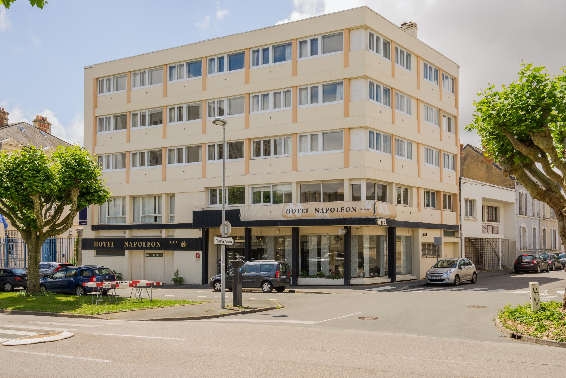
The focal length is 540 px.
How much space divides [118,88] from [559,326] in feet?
110

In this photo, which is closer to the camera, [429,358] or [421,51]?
[429,358]

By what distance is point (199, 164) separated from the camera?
35322mm

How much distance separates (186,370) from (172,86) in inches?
1185

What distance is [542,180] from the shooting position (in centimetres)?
1514

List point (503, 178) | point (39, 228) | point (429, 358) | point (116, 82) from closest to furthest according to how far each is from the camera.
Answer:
point (429, 358) < point (39, 228) < point (116, 82) < point (503, 178)

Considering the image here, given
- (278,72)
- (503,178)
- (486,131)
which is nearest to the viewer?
(486,131)

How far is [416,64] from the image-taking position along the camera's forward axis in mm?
35743

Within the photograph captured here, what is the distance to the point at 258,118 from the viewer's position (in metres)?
33.3

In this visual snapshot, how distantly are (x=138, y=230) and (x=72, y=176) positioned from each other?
537 inches

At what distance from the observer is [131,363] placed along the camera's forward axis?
9489mm

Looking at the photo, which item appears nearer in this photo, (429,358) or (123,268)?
(429,358)

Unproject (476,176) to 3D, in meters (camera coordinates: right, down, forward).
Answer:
(18.18, -1.17, 51.24)

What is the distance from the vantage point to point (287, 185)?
32.6 metres

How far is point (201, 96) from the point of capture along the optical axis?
35.2m

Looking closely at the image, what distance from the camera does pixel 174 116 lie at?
36.5 m

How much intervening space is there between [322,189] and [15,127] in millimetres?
31585

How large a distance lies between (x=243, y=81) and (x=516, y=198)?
28.2 metres

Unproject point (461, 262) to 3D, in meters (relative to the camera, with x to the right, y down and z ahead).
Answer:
(9.93, 4.09, 30.34)

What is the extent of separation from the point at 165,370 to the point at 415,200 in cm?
2841

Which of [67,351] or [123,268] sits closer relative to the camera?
[67,351]

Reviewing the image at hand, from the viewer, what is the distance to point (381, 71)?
105ft

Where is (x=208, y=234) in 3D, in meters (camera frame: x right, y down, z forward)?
(-4.78, 2.91, 35.15)
